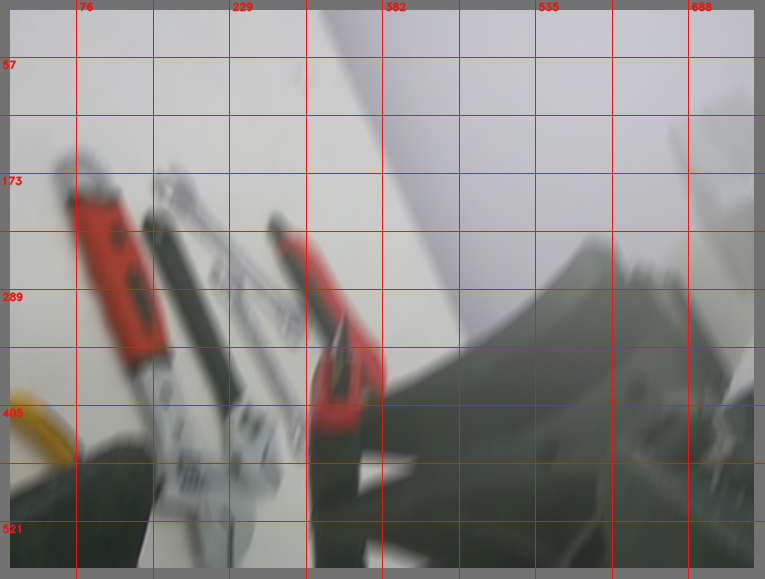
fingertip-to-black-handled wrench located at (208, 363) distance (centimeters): 34
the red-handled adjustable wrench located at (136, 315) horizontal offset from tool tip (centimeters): 14 left
